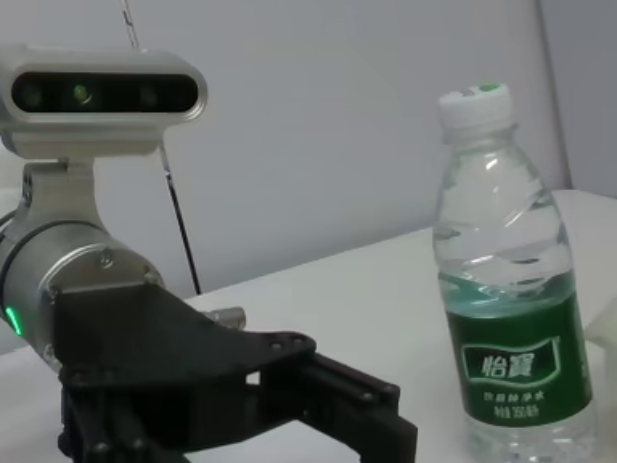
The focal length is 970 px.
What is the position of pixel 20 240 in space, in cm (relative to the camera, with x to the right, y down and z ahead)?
(-12.1, 0.4, 40.4)

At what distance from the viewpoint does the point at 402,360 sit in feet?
2.013

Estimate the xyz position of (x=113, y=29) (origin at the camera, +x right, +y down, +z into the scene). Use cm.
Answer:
(-16.0, -16.6, 79.1)

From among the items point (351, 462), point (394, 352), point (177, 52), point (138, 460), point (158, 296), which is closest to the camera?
point (138, 460)

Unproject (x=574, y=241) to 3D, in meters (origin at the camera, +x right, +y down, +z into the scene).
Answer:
(0.204, 0.008, 0.766)

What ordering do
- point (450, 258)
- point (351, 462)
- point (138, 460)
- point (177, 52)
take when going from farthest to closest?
point (177, 52), point (351, 462), point (450, 258), point (138, 460)

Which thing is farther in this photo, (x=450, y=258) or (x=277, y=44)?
(x=277, y=44)

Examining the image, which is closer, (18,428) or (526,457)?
(526,457)

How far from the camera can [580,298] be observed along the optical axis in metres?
0.654

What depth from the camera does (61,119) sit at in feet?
1.206

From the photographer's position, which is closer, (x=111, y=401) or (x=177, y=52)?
(x=111, y=401)

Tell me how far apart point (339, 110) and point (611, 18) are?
0.232 m

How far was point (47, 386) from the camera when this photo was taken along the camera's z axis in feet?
2.287

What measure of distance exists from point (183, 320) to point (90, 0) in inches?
19.73

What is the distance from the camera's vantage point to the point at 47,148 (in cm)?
38.5

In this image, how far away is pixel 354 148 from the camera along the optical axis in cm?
87.4

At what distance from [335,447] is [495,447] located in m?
0.099

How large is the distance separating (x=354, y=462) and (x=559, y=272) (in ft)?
0.491

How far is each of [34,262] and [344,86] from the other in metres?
0.512

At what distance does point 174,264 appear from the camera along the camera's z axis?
857 millimetres

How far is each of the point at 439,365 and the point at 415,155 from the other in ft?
1.085

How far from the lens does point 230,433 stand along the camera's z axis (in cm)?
31.4

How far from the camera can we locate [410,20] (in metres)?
0.860
